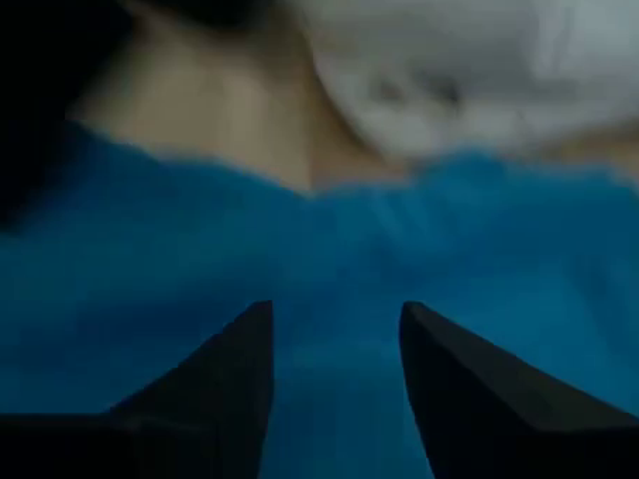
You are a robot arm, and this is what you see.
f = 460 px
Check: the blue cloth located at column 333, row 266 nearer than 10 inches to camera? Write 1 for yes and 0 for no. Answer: 1
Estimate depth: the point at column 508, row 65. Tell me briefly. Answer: Depth: 9.0 inches.
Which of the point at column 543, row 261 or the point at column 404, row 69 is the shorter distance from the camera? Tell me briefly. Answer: Closer: the point at column 543, row 261
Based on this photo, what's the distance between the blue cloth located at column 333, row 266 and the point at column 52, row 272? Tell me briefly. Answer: approx 4.1 inches
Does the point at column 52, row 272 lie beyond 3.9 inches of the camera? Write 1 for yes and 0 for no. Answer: 1
